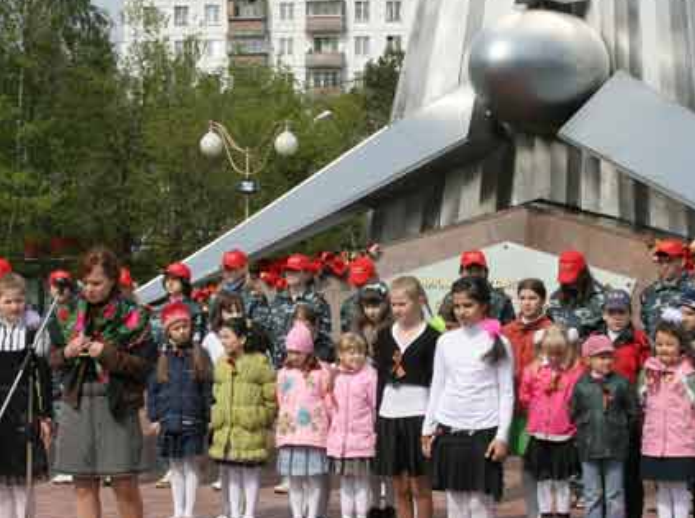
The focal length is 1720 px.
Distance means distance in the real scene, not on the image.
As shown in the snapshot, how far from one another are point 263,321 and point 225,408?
7.38ft

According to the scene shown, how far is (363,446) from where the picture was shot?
33.9 ft

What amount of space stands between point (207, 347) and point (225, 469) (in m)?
1.42

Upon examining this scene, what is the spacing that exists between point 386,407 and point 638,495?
1.83m

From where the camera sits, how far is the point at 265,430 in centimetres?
1063

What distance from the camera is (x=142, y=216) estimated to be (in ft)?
157

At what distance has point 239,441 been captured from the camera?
10.5 m

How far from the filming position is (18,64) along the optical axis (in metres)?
42.9

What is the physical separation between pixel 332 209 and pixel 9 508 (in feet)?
22.4

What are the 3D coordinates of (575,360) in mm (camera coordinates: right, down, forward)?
(1359, 606, 10224)

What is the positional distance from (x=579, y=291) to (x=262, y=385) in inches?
84.1

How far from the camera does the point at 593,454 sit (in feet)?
32.1

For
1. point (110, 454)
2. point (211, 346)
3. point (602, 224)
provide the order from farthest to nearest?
point (602, 224), point (211, 346), point (110, 454)

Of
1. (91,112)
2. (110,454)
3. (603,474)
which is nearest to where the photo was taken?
(110,454)

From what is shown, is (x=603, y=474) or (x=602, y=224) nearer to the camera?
(x=603, y=474)

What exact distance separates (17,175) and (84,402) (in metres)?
33.0

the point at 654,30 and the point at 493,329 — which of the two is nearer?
the point at 493,329

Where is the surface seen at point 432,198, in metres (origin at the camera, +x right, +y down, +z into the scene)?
(0.84, -0.60, 16.91)

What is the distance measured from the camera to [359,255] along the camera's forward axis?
15.4 metres

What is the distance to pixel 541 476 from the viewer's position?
32.8 feet

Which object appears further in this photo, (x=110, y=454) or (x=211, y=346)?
(x=211, y=346)

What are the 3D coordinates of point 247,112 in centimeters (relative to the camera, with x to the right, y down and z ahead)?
(-300, -438, 5179)

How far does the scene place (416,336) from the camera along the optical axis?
901 cm
